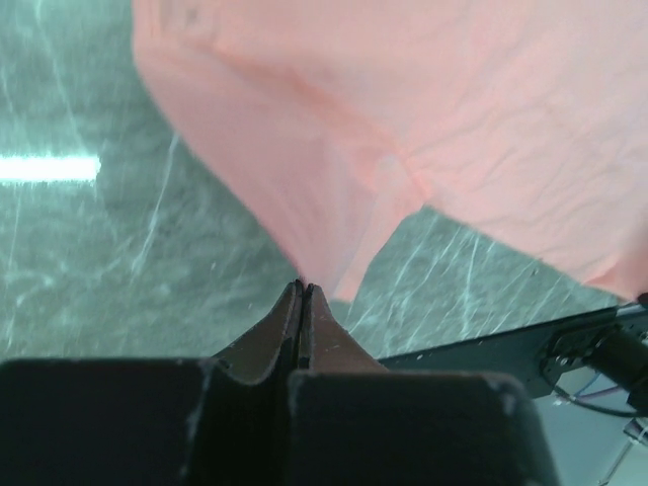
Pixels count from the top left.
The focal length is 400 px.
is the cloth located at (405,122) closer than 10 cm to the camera nope
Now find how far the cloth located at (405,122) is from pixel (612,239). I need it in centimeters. about 32.3 cm
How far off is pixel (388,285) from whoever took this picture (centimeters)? about 33.5 cm
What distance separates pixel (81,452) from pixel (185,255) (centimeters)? about 23.6 cm
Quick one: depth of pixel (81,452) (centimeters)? about 2.9 cm
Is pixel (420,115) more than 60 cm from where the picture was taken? nope
